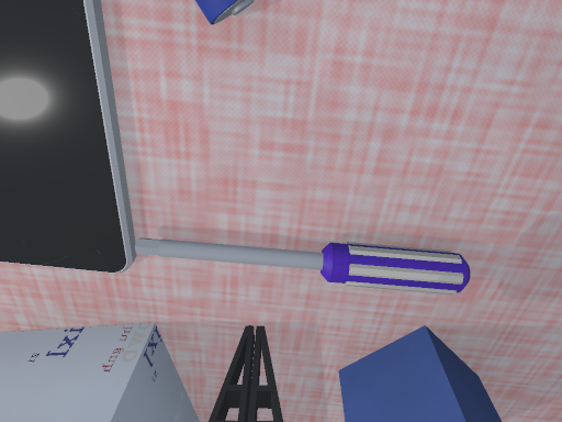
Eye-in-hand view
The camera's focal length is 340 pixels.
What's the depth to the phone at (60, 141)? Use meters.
0.120 m
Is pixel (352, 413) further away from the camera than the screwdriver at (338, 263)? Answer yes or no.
yes
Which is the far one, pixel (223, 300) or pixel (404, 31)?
pixel (223, 300)
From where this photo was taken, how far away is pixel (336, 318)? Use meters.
0.172 m
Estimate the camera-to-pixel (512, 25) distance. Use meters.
0.105 m
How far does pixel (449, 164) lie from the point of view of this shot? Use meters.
0.129 m
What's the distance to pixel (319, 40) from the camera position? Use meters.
0.109 m
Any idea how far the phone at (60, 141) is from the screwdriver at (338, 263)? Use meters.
0.113 m
